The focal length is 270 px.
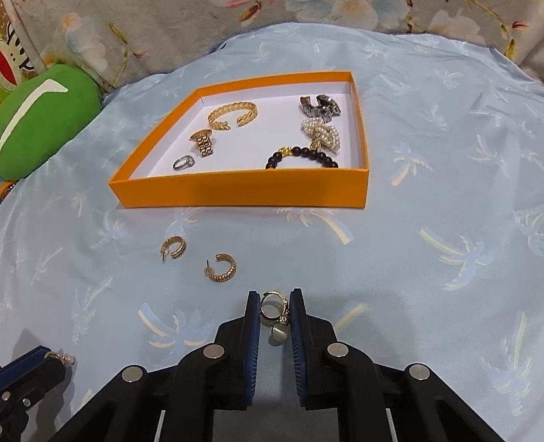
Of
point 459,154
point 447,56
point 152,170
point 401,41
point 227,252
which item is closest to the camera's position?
point 227,252

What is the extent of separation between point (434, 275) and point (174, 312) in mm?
148

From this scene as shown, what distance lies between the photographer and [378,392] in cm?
5.7

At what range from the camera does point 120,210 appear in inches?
8.62

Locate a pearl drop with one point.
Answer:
(274, 311)

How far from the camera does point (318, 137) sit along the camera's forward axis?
22.0 centimetres

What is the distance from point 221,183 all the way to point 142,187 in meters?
0.071

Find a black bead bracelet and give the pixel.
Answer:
(304, 153)

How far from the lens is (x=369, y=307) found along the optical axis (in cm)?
12.2

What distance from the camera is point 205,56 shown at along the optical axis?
1.486ft

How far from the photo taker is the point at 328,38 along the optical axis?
35.9 cm

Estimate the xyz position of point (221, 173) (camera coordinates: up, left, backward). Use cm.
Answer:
(3.1, 3.3, -16.8)

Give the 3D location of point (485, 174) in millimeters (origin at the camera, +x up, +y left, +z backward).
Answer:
(41, -174, -164)

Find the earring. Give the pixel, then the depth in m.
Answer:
[64, 359], 0.122 m

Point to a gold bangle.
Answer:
[233,114]

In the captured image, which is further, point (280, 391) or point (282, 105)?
point (282, 105)

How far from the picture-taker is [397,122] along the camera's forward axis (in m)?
0.236

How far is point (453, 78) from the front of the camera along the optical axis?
0.266m

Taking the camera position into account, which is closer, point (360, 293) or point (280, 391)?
point (280, 391)

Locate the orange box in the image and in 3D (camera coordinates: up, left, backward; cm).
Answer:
(239, 194), at (1.8, 2.2, -17.9)

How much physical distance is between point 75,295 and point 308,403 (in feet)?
0.623

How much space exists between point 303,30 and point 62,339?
1.736ft

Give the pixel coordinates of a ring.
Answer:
[184, 163]
